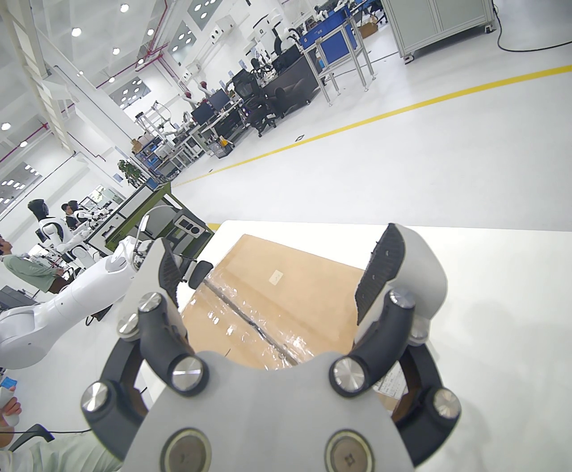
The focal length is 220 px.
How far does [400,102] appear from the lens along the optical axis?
6.886ft

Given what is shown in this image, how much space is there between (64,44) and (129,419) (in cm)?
710.7

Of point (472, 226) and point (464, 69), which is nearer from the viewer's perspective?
point (472, 226)

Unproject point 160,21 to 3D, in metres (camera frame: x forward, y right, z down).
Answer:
(5.104, -3.134, -5.420)

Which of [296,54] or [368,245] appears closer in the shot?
[368,245]

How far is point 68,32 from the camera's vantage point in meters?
3.684

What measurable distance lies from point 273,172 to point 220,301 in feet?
8.156

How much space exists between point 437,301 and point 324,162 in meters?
2.199

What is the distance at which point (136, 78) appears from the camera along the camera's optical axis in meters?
5.668

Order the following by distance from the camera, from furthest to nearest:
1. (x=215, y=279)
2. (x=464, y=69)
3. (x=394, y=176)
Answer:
(x=464, y=69), (x=394, y=176), (x=215, y=279)

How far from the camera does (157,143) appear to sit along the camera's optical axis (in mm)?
5454

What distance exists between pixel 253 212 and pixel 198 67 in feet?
18.762

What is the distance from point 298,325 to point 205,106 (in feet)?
16.282

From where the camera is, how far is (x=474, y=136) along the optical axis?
1254mm

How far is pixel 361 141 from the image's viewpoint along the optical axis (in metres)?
2.017

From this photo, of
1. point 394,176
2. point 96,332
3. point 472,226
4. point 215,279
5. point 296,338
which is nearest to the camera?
point 296,338

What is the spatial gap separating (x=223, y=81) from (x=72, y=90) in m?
3.586

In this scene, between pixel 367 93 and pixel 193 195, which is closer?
pixel 367 93

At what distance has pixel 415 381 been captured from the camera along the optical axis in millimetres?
68

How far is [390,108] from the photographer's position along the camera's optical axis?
6.939 ft

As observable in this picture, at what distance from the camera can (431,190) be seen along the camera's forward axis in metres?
1.197

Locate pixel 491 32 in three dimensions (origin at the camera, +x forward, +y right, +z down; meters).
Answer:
(2.065, 2.444, -2.254)

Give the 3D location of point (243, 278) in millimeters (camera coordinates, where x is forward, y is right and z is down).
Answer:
(346, -61, 83)
